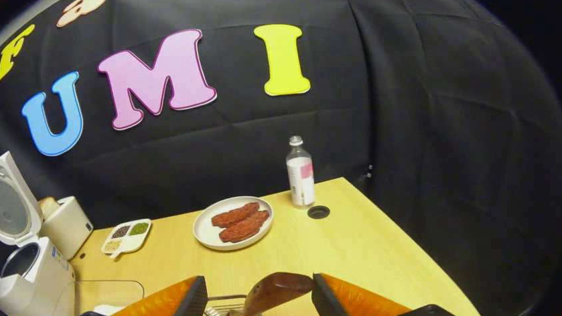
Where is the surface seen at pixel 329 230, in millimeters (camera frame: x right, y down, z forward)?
(105, 167, 415)

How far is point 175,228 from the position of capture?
0.50m

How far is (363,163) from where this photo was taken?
2.790ft

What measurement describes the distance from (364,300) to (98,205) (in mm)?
870

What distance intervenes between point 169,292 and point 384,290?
306mm

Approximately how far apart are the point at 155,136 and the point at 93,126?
0.24 m

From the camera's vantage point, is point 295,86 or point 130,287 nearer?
point 130,287

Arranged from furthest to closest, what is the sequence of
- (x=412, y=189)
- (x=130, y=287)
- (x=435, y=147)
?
1. (x=412, y=189)
2. (x=435, y=147)
3. (x=130, y=287)

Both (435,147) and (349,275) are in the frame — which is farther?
(435,147)

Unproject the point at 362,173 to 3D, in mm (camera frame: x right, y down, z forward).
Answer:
(347, 67, 864)

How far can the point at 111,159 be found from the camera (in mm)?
551

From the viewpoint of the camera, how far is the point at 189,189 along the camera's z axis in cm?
66.2

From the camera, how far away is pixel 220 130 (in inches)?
25.41

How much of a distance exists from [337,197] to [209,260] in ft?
1.17

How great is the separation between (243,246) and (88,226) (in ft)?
1.94

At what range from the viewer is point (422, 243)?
64.7cm

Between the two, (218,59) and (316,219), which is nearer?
(316,219)

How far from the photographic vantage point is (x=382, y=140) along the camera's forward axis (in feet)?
2.55

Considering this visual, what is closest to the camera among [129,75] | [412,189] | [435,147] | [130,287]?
[130,287]

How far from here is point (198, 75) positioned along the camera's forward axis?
0.58 meters

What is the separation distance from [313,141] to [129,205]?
70.7 centimetres

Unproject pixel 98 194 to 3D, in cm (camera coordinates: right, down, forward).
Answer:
(-64.9, 12.5, 55.7)

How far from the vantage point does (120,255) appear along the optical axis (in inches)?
15.23
